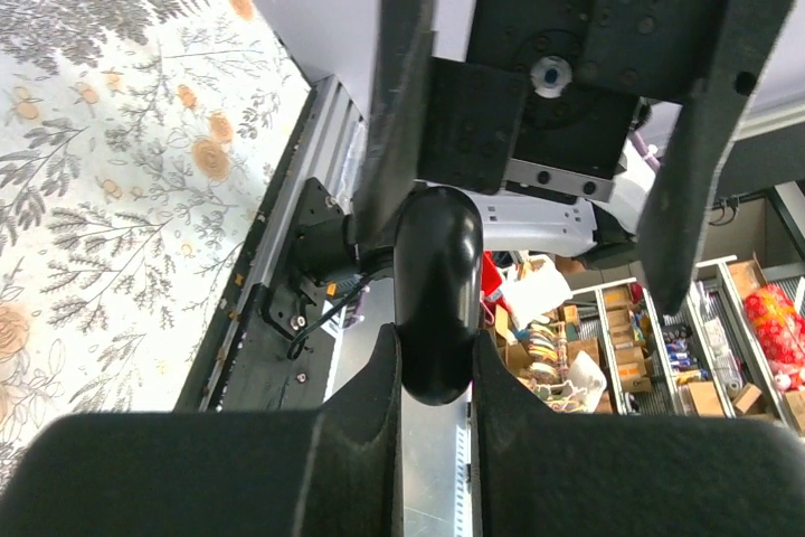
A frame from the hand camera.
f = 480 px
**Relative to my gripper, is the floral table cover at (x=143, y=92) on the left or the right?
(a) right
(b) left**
b

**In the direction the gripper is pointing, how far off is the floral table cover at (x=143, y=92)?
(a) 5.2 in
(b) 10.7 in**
b

